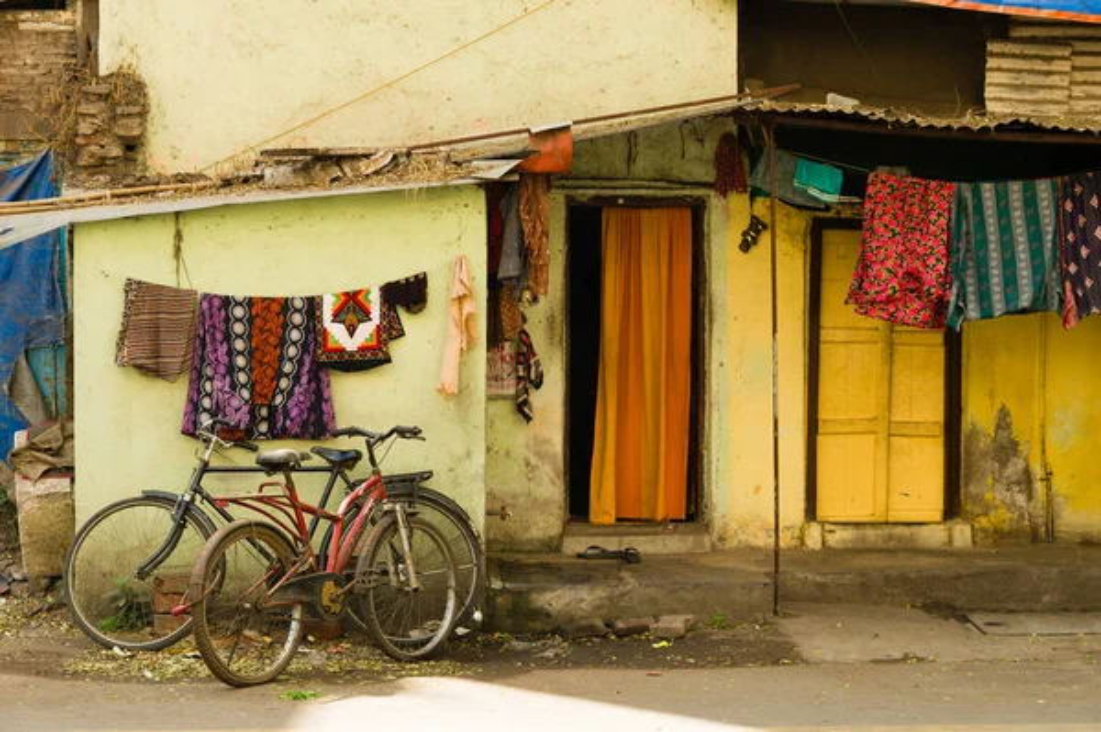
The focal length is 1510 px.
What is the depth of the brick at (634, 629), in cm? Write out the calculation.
Opposite edges: (611, 629), (650, 626)
True span ~ 25.0 cm
Apparent span = sqrt((650 - 611)**2 + (629 - 626)**2) = 39 px
Distance = focal length * true span / apparent span = 1510 * 25.0 / 39 = 967.9 cm
